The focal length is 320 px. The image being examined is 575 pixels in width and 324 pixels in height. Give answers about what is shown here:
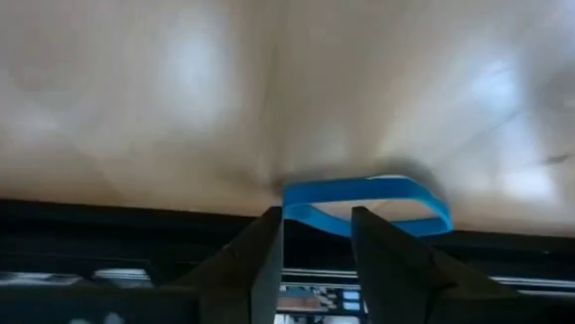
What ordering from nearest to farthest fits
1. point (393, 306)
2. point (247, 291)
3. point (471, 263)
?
point (247, 291) < point (393, 306) < point (471, 263)

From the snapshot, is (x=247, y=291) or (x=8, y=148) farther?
(x=8, y=148)

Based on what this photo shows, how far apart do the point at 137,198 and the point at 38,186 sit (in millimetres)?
29

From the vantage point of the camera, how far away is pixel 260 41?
0.152 ft

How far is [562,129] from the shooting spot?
6.7 cm

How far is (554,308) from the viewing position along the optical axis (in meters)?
0.04

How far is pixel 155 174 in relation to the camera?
88mm

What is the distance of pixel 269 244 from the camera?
74 millimetres

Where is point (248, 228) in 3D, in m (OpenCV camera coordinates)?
(-0.010, 0.017, 0.085)

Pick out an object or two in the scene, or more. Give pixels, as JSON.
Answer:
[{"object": "blue rubber band", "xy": [372, 201]}]

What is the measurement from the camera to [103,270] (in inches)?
4.76

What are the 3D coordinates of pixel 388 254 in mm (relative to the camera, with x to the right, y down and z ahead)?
(24, 22, 76)

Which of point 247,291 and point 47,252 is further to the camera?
point 47,252

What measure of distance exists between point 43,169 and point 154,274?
2.22 inches

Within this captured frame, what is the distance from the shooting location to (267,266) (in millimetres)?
69

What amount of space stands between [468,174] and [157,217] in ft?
0.34

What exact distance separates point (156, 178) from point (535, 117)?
0.297 feet

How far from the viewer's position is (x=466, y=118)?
0.210ft
